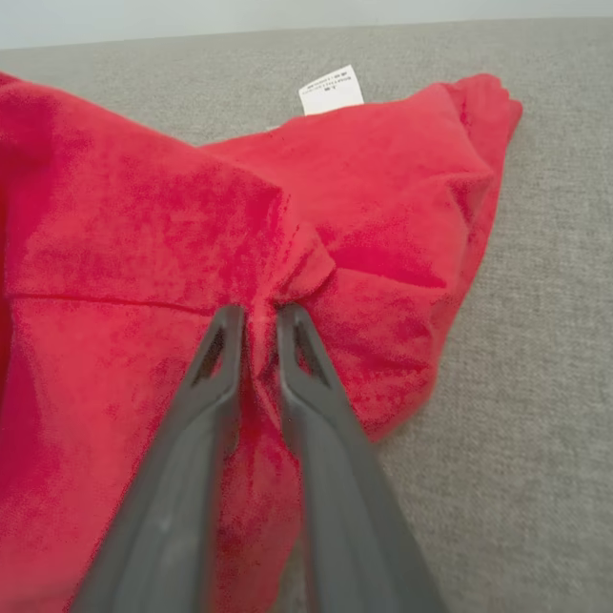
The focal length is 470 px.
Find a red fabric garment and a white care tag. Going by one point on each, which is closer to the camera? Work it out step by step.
Red fabric garment: pixel (53, 239), depth ≈ 12.0 cm
White care tag: pixel (334, 91), depth ≈ 19.6 cm
Comparison: 12.0 < 19.6
Closer: red fabric garment
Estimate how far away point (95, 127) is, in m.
0.119
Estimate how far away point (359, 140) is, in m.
0.159
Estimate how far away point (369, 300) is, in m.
0.107
